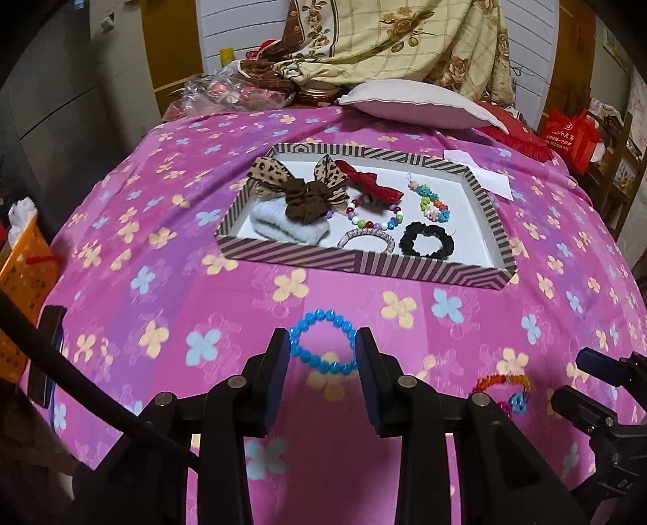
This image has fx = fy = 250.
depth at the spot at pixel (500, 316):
21.9 cm
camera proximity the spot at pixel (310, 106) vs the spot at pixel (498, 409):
The spot at pixel (498, 409)
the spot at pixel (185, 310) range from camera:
22.8 cm
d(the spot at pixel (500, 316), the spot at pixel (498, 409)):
21.2 cm
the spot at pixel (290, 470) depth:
14.3 cm
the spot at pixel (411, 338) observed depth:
21.1 cm
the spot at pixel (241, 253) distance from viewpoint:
25.5 cm
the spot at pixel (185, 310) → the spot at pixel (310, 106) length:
81.8 cm
